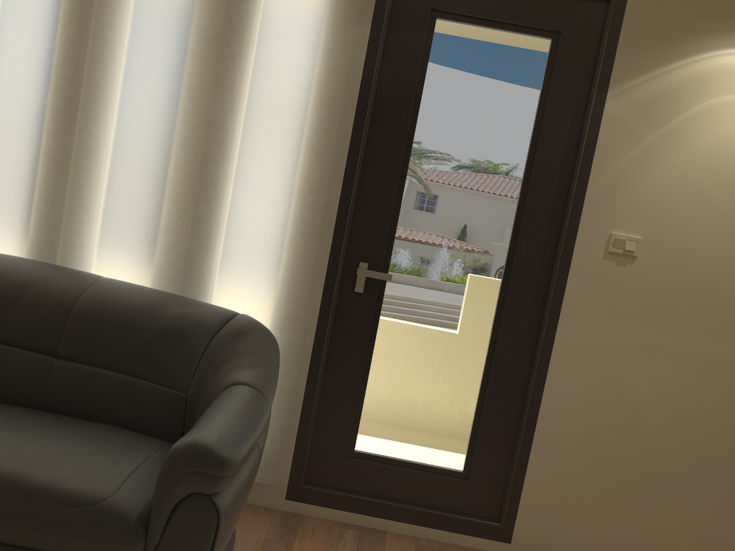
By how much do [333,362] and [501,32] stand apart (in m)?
1.57

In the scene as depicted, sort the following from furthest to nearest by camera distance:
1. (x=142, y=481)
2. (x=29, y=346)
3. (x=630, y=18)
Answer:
1. (x=630, y=18)
2. (x=29, y=346)
3. (x=142, y=481)

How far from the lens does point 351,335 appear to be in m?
2.85

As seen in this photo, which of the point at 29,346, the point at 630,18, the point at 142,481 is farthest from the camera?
the point at 630,18

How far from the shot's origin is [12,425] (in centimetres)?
212

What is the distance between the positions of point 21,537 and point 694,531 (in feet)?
8.56

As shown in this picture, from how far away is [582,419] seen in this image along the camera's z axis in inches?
111

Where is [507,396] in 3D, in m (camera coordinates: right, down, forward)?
(0.61, 0.52, 2.84)

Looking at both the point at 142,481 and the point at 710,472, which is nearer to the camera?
the point at 142,481

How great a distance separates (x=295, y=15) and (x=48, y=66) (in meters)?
1.06

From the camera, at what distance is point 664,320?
9.06 ft

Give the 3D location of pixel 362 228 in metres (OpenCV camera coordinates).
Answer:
(-0.02, -0.20, 2.80)

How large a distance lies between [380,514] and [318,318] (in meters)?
0.91

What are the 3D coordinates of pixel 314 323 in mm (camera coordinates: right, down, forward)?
(-228, 207, 2805)

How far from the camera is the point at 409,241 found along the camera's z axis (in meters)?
2.83

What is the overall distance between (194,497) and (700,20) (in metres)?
2.61

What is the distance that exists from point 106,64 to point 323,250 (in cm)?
120

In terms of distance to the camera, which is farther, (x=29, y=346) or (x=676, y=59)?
(x=676, y=59)

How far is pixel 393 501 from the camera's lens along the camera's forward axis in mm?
2885

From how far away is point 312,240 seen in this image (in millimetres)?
2777

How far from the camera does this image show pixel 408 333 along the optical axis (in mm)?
2868

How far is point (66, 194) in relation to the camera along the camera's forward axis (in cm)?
280
